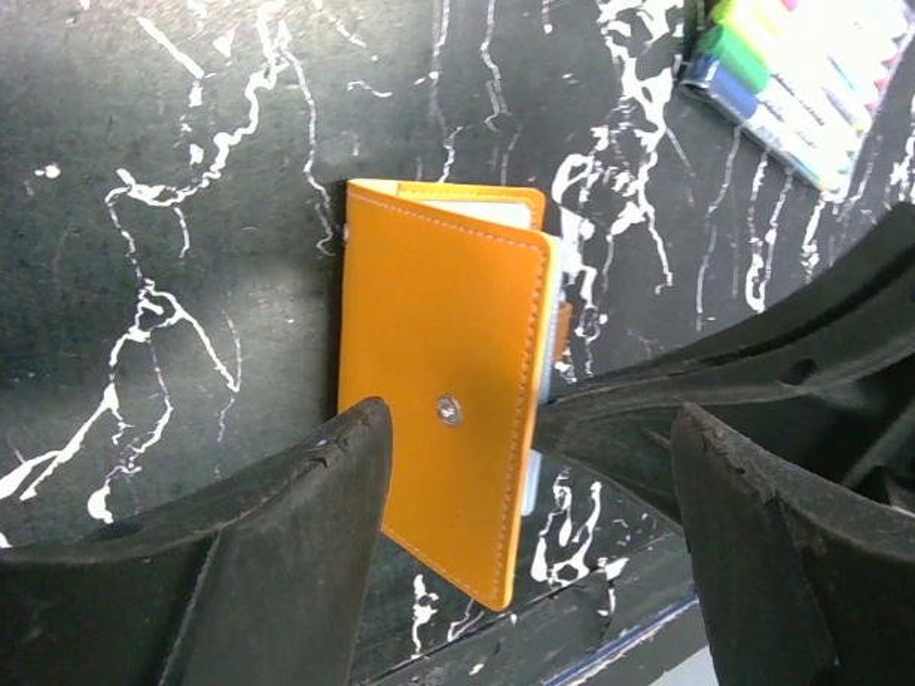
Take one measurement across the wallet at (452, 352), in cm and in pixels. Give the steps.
Real size ≈ 11.9 cm
Opposite edges: (442, 575), (460, 184)
Size in the image = √((460 - 442)² + (575 - 184)²) = 391 px
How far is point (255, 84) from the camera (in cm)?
17.1
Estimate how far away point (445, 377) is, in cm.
17.9
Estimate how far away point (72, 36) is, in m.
0.145
